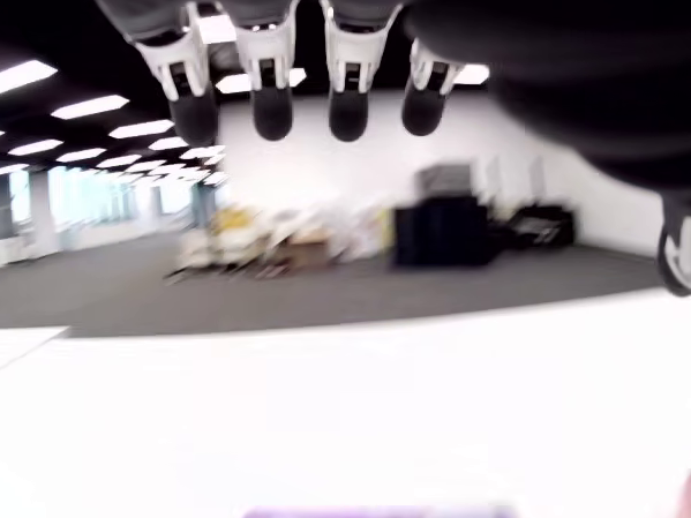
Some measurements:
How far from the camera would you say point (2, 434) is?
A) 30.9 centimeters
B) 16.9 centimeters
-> A)
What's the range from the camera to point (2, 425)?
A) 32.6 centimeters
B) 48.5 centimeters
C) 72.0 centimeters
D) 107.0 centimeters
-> A)
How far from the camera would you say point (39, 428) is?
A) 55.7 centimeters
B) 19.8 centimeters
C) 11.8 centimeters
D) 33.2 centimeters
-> D)
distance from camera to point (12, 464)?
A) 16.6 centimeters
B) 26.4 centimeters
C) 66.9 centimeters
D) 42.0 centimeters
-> B)
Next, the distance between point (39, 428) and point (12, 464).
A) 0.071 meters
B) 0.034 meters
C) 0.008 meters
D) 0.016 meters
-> A)
